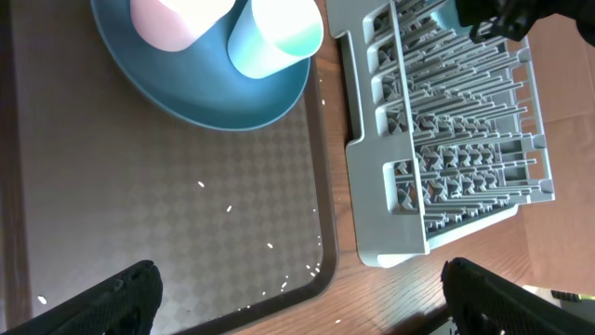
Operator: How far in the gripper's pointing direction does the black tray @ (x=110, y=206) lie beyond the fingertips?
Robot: I'd say 13.7 centimetres.
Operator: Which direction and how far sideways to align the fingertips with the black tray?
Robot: 15.6 centimetres left or so.
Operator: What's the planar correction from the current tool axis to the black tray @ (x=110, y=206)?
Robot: It's 15.6 centimetres left and 6.5 centimetres down.
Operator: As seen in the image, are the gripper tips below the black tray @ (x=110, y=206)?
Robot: Yes.
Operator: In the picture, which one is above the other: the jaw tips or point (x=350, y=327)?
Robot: The jaw tips appear above point (x=350, y=327) in the picture.
